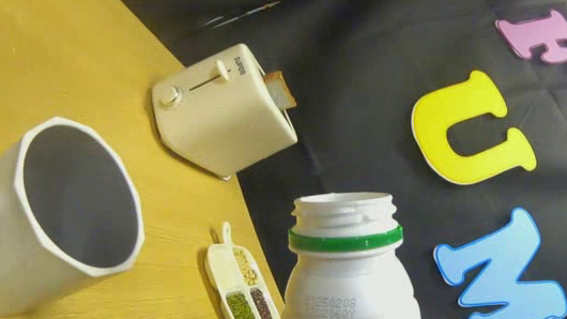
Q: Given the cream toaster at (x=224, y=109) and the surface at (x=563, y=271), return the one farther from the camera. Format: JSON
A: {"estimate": "surface at (x=563, y=271)"}
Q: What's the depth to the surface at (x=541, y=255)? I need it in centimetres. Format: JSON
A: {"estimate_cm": 59.5}
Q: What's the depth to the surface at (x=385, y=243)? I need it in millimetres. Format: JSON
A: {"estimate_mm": 100}
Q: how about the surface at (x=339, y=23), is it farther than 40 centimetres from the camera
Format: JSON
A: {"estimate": true}
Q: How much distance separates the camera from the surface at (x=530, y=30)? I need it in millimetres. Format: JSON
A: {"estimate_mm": 770}
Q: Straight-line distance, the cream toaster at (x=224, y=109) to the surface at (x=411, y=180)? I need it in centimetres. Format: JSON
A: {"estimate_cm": 46.4}
